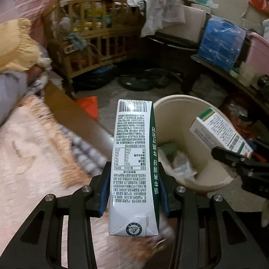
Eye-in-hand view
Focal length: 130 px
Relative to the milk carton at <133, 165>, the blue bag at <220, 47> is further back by 447mm.
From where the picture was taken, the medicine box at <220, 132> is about 144mm away.
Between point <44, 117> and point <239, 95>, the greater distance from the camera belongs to point <239, 95>.
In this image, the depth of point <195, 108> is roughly 351mm.
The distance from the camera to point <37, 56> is 238mm.
